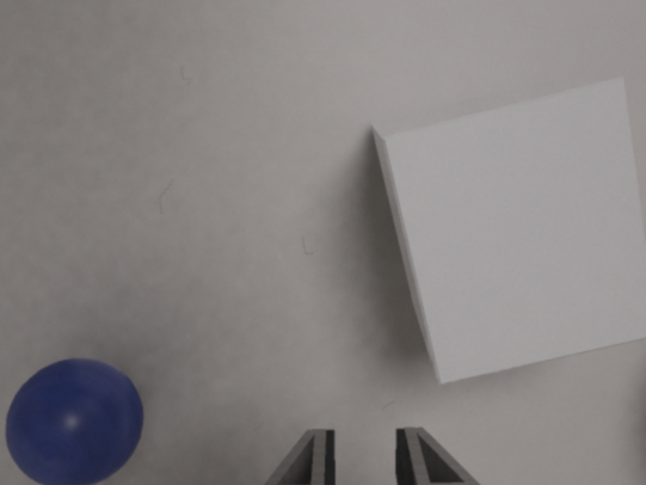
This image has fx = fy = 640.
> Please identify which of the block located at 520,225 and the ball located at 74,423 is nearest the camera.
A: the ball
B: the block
B
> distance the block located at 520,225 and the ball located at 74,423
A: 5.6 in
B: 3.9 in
A
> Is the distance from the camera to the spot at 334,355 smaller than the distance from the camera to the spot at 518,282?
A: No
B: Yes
A
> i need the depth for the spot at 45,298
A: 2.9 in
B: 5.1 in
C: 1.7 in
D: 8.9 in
D
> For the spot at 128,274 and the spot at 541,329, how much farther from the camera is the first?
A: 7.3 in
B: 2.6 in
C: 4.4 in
B
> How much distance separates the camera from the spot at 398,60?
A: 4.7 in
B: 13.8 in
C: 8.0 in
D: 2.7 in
C
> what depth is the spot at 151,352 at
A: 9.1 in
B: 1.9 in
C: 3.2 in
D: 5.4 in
A
